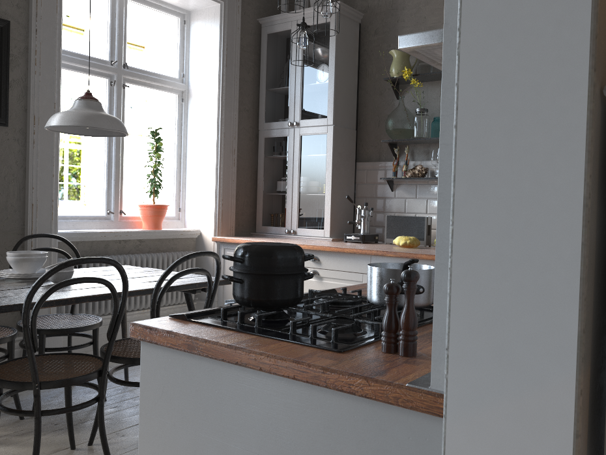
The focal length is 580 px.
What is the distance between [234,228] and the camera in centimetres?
500

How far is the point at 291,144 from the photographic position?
4859mm

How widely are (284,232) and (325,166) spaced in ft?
2.24

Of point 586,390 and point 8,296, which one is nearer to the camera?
point 586,390

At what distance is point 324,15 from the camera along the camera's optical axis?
337 centimetres

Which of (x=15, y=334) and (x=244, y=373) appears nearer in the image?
(x=244, y=373)

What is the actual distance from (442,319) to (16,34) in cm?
349

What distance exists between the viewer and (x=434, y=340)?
86 cm

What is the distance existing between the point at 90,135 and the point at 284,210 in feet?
7.05

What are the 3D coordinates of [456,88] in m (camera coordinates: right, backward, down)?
(0.21, -0.79, -0.19)

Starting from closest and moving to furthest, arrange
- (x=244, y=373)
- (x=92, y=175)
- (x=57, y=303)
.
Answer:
1. (x=244, y=373)
2. (x=57, y=303)
3. (x=92, y=175)

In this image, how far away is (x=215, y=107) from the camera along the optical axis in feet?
15.7

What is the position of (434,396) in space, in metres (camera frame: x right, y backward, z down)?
(0.20, -0.86, 0.25)

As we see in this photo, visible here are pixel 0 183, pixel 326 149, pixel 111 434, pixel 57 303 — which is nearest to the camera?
pixel 57 303

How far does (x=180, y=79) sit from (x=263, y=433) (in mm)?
4320

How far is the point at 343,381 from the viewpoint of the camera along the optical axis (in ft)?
3.14

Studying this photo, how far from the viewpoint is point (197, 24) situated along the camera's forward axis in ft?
16.1

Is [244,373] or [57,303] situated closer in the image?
[244,373]

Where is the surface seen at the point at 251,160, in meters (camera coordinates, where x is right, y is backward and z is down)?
(-0.45, -5.13, -0.59)

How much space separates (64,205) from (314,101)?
4.74 metres

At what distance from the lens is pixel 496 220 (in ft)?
2.47

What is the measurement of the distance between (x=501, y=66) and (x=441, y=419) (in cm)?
52

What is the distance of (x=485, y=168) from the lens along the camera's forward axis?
30.0 inches
